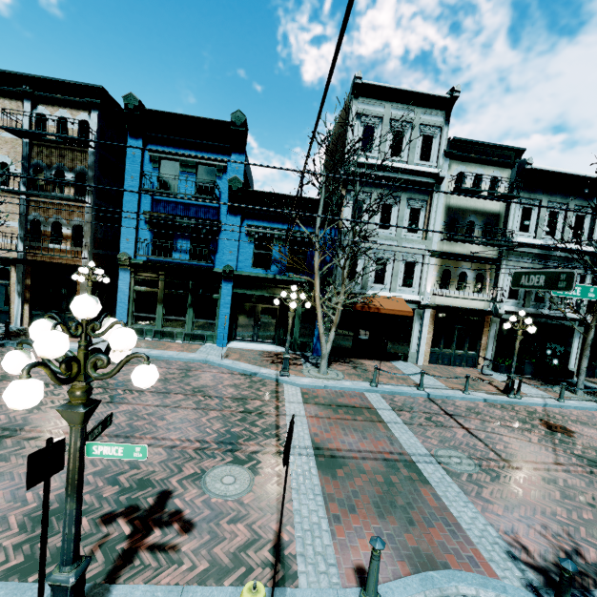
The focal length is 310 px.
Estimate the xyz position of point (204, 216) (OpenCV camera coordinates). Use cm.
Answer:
(-476, -417, 1548)

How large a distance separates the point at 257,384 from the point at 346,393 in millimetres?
3418

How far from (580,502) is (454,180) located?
1483 cm

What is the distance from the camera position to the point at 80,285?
15288 mm

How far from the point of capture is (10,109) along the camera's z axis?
13278 millimetres

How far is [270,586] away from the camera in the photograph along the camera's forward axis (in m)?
4.20

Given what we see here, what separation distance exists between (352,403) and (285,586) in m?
6.80

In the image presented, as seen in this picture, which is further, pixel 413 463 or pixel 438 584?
pixel 413 463

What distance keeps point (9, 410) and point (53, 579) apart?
6895 millimetres

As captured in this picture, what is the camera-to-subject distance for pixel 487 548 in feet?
17.1

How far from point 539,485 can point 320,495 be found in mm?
5367

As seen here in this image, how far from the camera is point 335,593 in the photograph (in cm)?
404

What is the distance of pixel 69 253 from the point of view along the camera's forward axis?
15272 mm

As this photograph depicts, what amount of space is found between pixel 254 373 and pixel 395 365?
7.72 metres

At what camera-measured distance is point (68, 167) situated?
14923 mm

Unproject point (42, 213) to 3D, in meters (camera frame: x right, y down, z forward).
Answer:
(-12.54, -4.17, 15.02)

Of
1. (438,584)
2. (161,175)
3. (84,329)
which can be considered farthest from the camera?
(161,175)

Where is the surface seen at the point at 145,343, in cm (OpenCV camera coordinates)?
(-743, 221, 1487)

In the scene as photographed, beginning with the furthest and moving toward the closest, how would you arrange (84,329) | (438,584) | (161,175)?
1. (161,175)
2. (438,584)
3. (84,329)

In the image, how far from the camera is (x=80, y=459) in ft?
10.1

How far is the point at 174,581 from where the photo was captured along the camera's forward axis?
4.13 meters

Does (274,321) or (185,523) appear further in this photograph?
(274,321)
